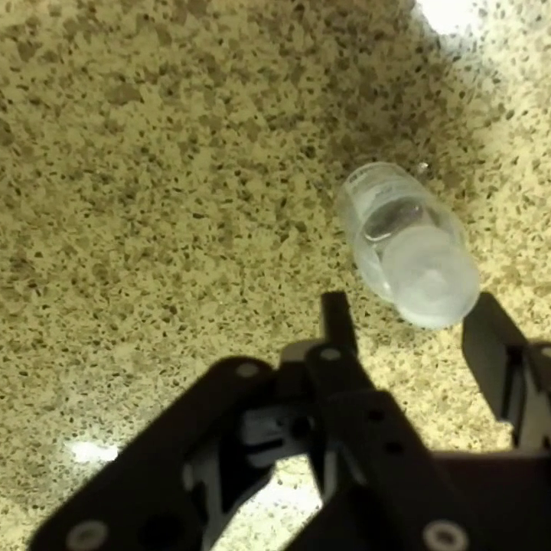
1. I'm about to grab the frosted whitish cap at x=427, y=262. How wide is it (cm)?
2.2
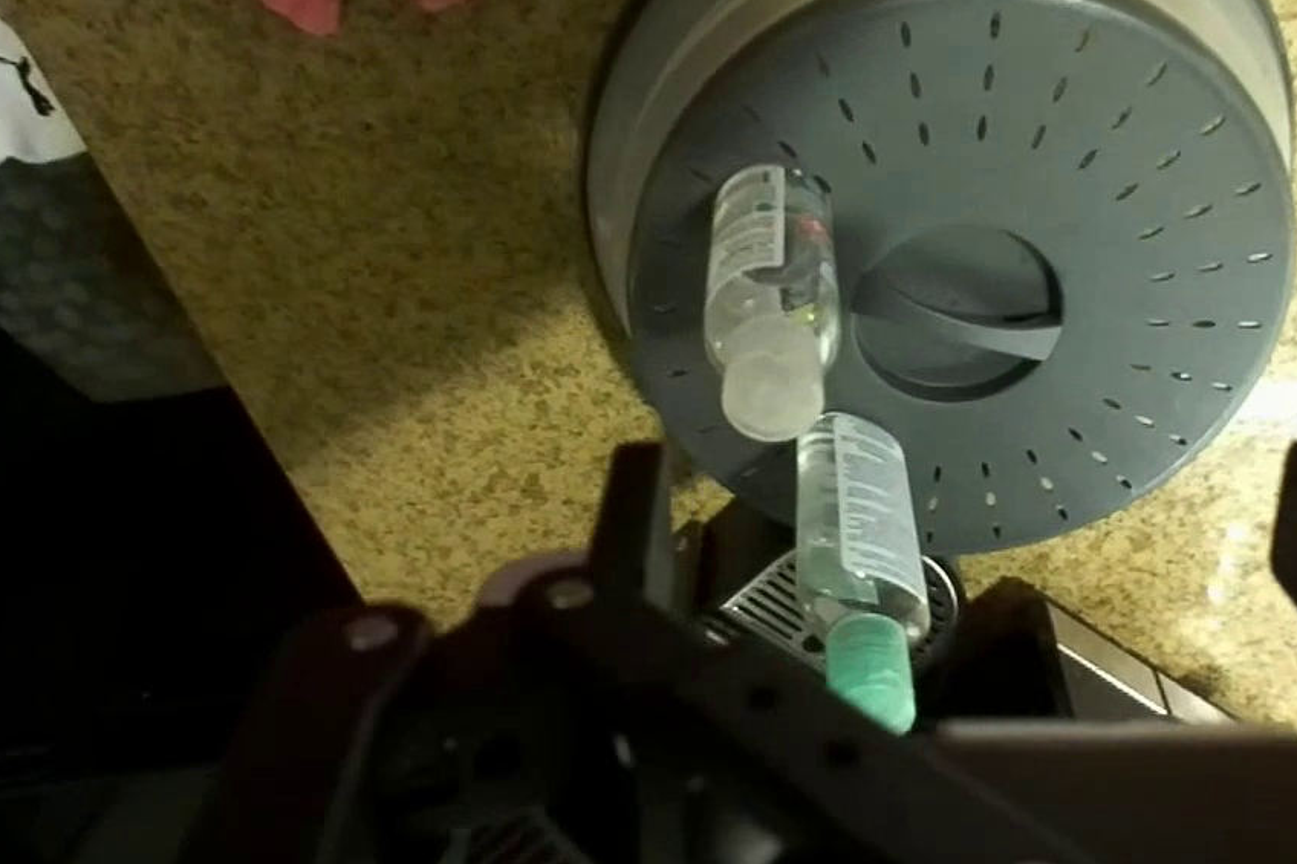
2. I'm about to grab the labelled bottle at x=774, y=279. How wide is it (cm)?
3.3
